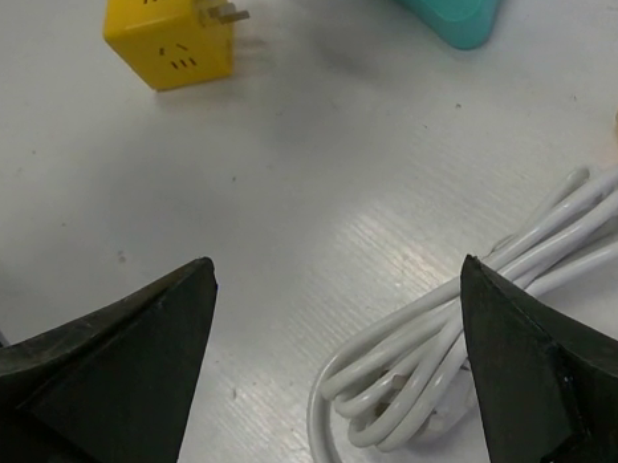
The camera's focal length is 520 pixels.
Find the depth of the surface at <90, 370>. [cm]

Around 8.5 cm.

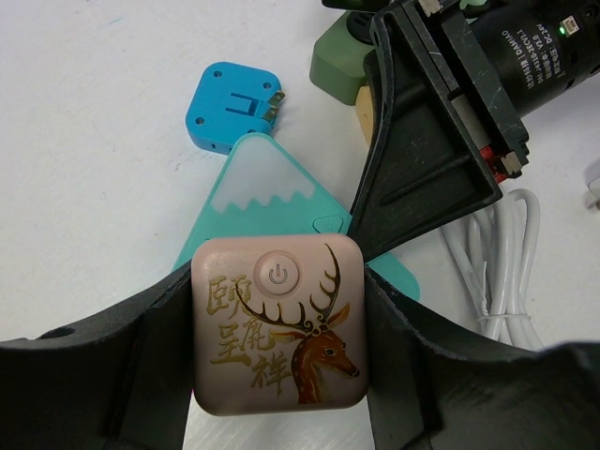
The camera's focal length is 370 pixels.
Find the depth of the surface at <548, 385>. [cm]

Around 4.1 cm.

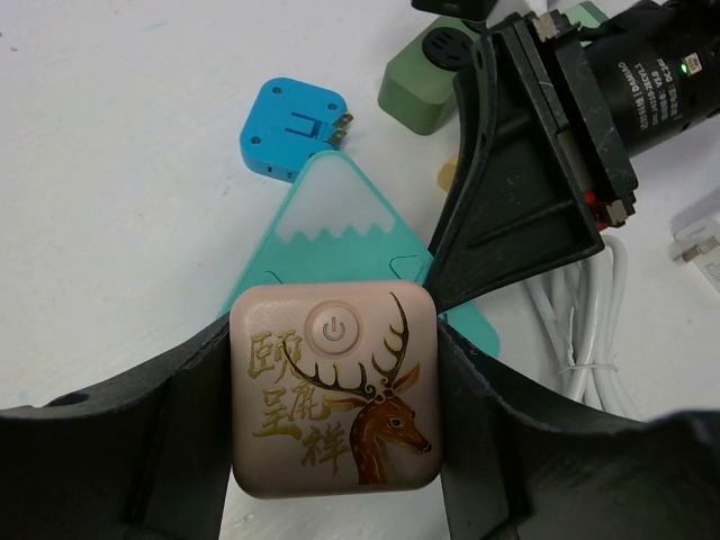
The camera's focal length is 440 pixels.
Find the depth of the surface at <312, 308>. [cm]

Around 11.8 cm.

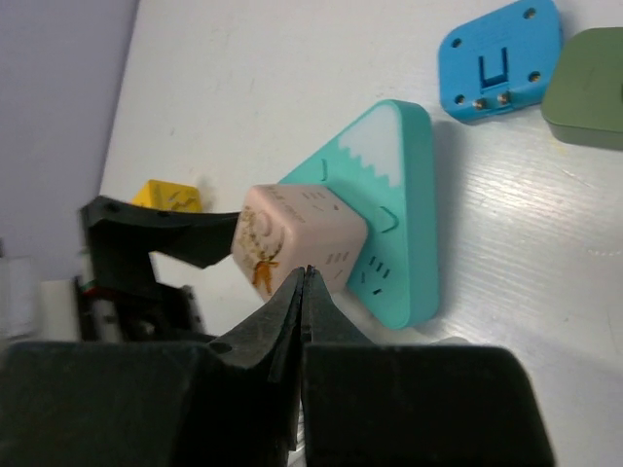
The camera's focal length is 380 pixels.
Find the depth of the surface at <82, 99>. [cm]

Around 61.5 cm.

